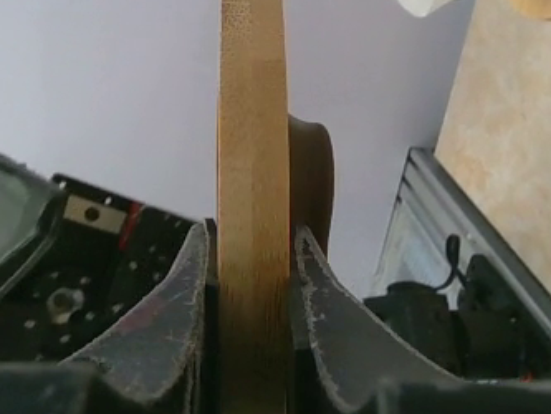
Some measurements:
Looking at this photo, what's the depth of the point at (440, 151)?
Approx. 0.758 meters.

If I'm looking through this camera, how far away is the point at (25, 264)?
Approx. 0.176 meters.

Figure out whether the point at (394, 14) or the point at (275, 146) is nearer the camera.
The point at (275, 146).

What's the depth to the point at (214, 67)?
Approx. 0.735 meters.

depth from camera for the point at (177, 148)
Approx. 0.782 meters.

